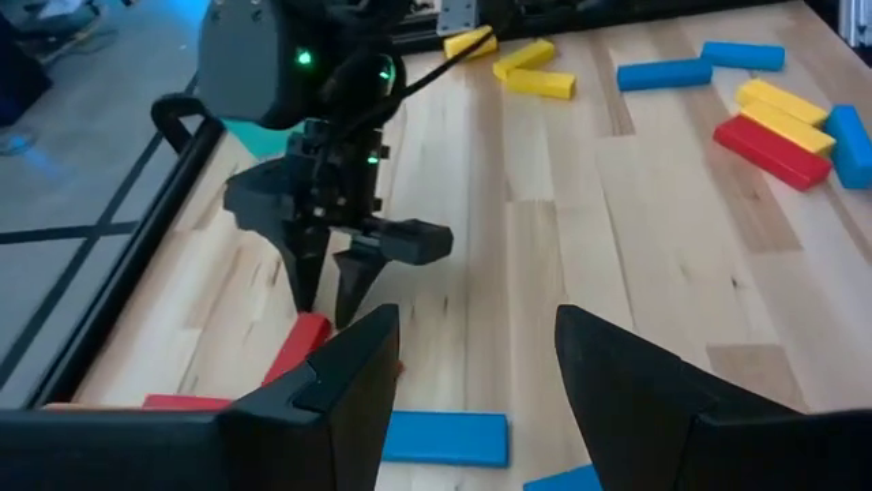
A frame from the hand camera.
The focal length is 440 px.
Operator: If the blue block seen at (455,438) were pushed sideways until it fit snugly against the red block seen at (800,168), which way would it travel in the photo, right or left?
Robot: Right
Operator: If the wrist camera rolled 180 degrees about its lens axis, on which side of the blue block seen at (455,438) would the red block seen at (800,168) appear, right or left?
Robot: Left
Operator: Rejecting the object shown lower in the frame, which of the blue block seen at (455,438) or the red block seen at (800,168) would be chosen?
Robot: The red block
